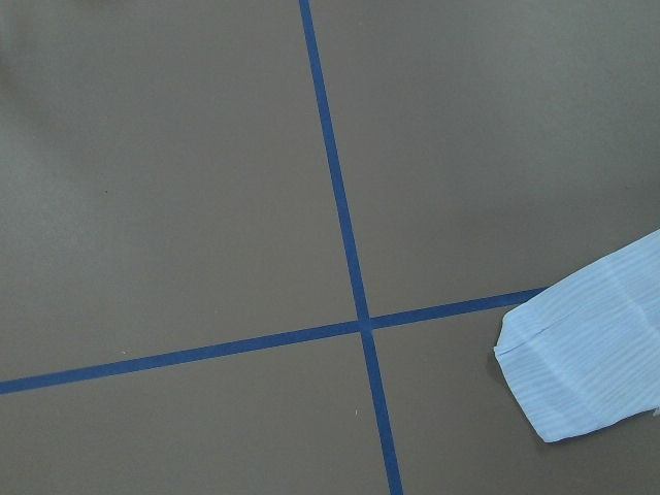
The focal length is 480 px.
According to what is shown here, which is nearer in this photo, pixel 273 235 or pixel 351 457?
pixel 351 457

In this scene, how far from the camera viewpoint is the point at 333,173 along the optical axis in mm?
442

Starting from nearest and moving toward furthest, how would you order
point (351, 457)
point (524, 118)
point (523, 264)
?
point (351, 457) → point (523, 264) → point (524, 118)

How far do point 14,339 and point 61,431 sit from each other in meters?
0.09

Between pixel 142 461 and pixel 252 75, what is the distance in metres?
0.36

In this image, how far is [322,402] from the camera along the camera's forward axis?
1.279ft

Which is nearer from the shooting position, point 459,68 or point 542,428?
point 542,428

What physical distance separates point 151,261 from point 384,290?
8.11 inches

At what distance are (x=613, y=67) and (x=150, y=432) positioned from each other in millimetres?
539

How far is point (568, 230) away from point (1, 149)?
0.53 metres

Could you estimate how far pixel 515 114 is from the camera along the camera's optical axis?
0.46 m

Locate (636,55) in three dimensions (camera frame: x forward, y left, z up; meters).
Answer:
(0.471, -0.303, 0.193)

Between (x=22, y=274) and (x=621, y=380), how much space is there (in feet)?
1.69

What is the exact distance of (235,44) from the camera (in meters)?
0.48

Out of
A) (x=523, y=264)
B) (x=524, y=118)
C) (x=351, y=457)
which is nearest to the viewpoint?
(x=351, y=457)

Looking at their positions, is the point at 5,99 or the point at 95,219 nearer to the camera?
the point at 95,219

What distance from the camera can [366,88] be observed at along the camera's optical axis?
0.47m

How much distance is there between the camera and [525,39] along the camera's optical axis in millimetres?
477

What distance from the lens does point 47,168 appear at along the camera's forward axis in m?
0.45

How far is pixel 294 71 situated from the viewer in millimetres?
471

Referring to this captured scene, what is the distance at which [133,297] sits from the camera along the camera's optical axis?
0.41 meters

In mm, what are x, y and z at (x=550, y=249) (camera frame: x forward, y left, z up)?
(422, -193, 1)

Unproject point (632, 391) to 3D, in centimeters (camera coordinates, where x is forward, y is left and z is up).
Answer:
(38.7, -24.5, -11.4)
